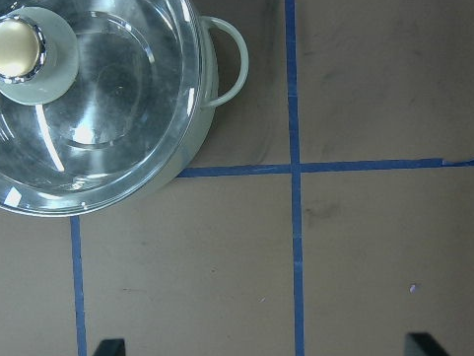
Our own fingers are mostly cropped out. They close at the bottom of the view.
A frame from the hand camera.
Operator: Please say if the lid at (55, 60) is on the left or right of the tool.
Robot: left
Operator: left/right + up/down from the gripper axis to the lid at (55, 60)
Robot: 133 millimeters left; 124 millimeters up
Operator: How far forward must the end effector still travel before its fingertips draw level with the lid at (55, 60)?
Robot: 170 millimeters
